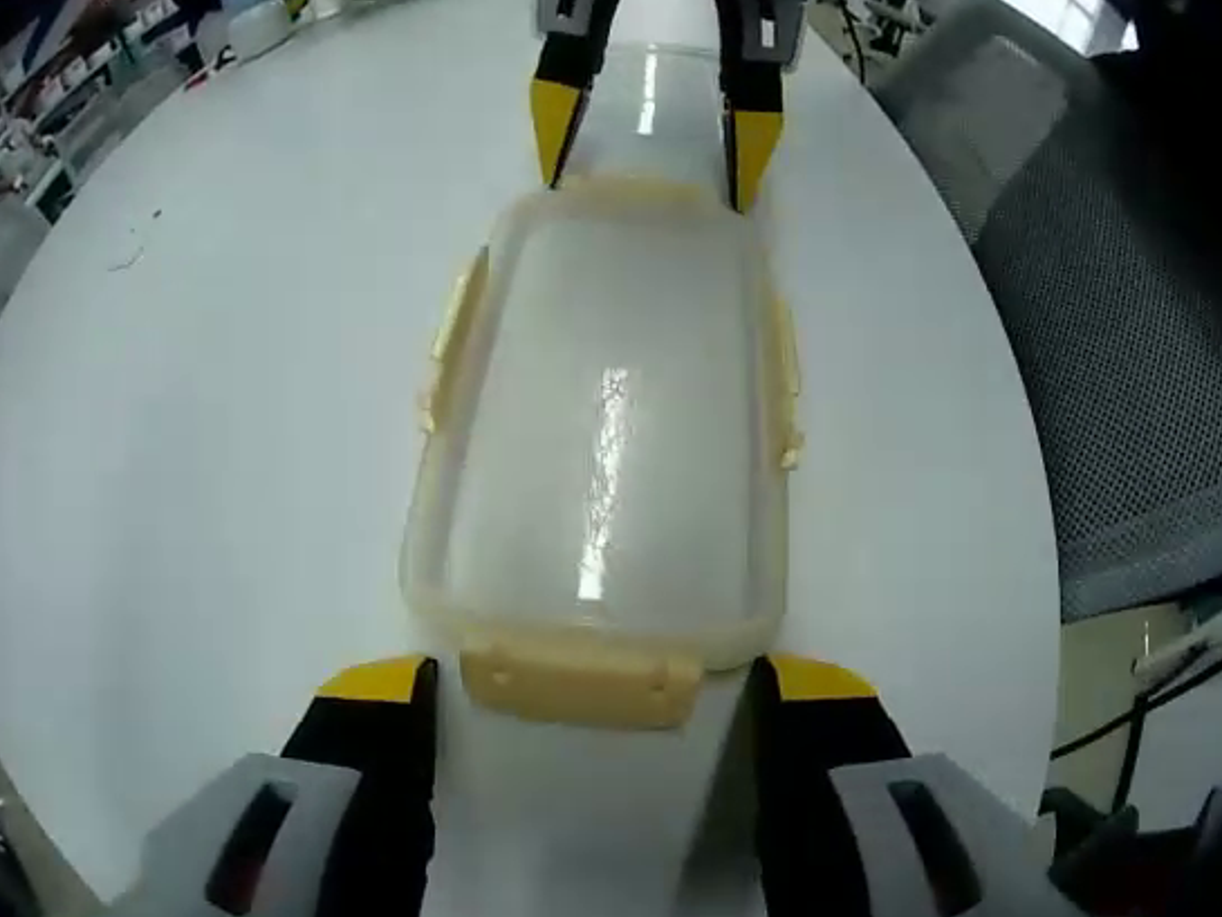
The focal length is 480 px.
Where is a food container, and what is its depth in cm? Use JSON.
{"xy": [595, 536], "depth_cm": 13.4}
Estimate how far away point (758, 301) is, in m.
0.17
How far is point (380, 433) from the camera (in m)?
0.15
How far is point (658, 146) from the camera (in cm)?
21.4
